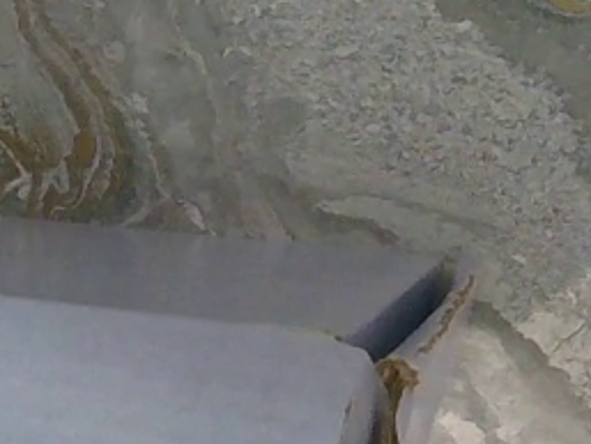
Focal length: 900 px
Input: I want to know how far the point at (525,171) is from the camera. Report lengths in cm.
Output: 22 centimeters
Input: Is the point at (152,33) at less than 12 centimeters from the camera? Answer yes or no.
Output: no
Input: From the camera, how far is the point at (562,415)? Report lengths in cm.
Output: 22 centimeters
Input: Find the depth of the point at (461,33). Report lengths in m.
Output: 0.22 meters
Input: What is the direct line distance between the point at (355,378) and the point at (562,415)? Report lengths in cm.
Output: 15 centimeters
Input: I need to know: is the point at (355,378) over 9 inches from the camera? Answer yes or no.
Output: no
